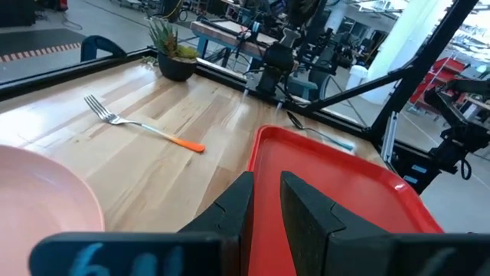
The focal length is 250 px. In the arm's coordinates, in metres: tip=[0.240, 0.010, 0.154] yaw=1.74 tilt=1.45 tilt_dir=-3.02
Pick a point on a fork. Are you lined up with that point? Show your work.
Fork: pixel (106, 115)
Going straight down, the gripper lands: below the image
Error right in the image ≈ -0.203 m
Error up in the image ≈ 0.295 m
Image right, in the arm's axes = (cos(yaw), sin(yaw)) = (cos(1.74), sin(1.74)) = (-0.168, 0.986)
Image up, in the arm's axes = (-sin(yaw), cos(yaw)) = (-0.986, -0.168)
Move = error right * image right + error up * image up = -0.203 * (-0.168, 0.986) + 0.295 * (-0.986, -0.168) = (-0.257, -0.250) m
Goal = tip + move = (0.240, 0.010) + (-0.257, -0.250) = (-0.017, -0.240) m
Length of the move = sqrt((-0.257)^2 + (-0.250)^2) = 0.359 m
Lined up (within 0.02 m)? 0.359 >= 0.02, so no
